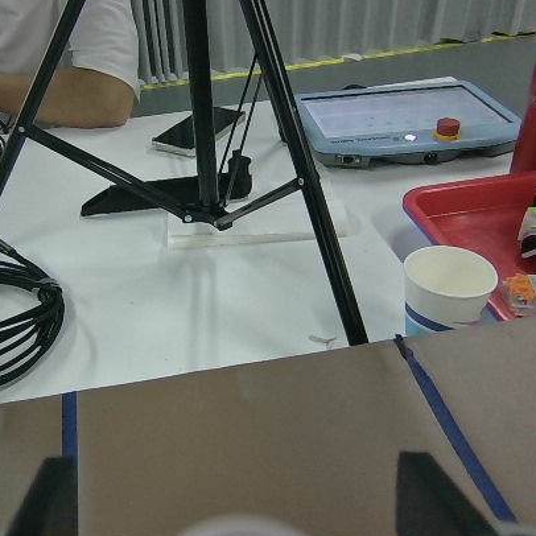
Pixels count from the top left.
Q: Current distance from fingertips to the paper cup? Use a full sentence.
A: The distance separating the paper cup from the fingertips is 38.8 cm.
